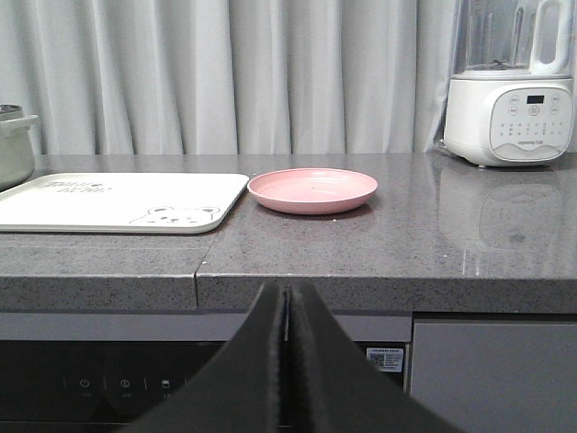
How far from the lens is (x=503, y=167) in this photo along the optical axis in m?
0.889

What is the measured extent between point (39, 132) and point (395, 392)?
124.2 cm

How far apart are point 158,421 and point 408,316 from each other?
459 mm

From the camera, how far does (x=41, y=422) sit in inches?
22.17

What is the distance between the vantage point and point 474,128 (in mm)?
863

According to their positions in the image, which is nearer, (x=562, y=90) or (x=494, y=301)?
(x=494, y=301)

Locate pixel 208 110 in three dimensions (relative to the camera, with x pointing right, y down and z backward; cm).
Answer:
(-18.7, -24.7, -105.5)

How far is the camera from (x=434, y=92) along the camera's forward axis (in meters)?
1.029

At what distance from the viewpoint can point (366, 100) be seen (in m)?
1.051

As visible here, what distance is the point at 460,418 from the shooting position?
20.10 inches

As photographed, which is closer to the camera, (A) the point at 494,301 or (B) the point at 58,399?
(A) the point at 494,301

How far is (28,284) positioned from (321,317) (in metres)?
0.479

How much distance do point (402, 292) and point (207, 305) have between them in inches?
8.04

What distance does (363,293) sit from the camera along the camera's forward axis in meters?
0.473

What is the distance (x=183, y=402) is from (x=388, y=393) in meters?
0.031

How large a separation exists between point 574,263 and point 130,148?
3.111 ft

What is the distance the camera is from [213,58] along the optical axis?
101.2 cm

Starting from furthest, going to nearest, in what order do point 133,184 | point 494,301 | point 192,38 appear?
point 192,38 → point 133,184 → point 494,301

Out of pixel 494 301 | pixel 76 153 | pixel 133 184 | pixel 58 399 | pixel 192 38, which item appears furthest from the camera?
pixel 76 153

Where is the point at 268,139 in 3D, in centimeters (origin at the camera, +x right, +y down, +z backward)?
(-4.7, -18.5, -108.3)

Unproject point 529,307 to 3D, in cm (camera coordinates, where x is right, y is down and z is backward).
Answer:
(24.5, 9.2, -46.8)

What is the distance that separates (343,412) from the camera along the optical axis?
0.065 metres

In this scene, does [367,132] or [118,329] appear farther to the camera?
[367,132]
